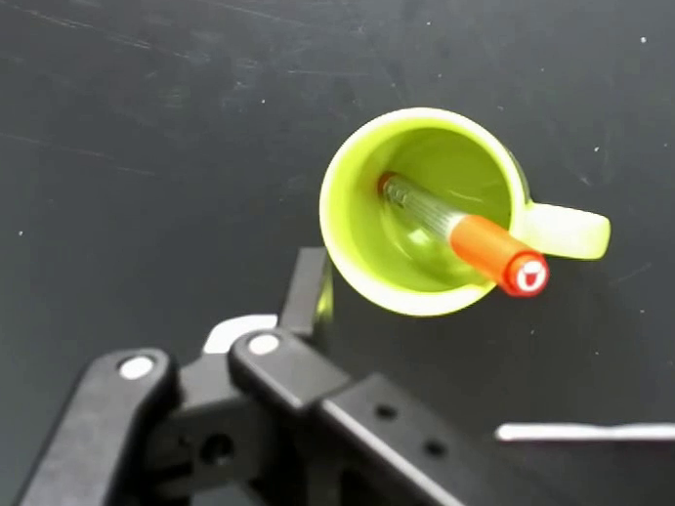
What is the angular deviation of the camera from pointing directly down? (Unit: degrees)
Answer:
19 degrees
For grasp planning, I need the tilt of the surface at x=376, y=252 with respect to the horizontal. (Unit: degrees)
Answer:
89 degrees
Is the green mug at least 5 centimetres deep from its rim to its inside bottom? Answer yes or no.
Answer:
yes
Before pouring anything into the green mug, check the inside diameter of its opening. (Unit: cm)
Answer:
8 centimetres
